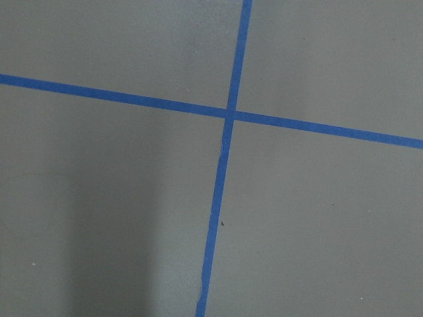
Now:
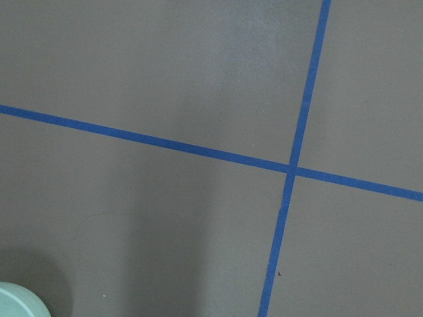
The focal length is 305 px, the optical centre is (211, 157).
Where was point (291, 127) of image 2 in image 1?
[227, 69]
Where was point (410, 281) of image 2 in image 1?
[353, 220]
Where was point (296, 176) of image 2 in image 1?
[235, 121]
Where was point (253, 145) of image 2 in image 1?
[188, 90]
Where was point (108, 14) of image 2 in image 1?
out of view
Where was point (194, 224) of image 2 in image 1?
[129, 179]
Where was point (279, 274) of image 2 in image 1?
[222, 224]
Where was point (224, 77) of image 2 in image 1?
[151, 16]
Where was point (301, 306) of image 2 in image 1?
[246, 255]
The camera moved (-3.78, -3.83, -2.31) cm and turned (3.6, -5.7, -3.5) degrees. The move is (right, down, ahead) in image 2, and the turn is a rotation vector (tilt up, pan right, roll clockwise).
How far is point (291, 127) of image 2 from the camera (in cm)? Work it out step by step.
Same point in image 1: (227, 69)
Lens distortion: small
Without the rotation = (227, 69) rotated by (-3.6, 5.7, 3.5) degrees = (262, 91)
Shift in y = 91 - 127 = -36 px
Pixels from centre = 91 - 157 = -66 px
Depth = (focal length * move down - pixels from centre * move ahead) / shift = (305 * (-3.83) - (-66) * (-2.31)) / (-36) = (-1168.15 - 152.46) / (-36) = -1320.61 / (-36) = 36.7 cm
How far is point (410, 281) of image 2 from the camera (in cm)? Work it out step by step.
Same point in image 1: (353, 220)
Lens distortion: small
Without the rotation = (353, 220) rotated by (-3.6, 5.7, 3.5) degrees = (390, 254)
Shift in y = 254 - 281 = -27 px
Pixels from centre = 254 - 157 = 97 px
Depth = (focal length * move down - pixels from centre * move ahead) / shift = (305 * (-3.83) - 97 * (-2.31)) / (-27) = (-1168.15 - (-224.07)) / (-27) = -944.08 / (-27) = 35.0 cm
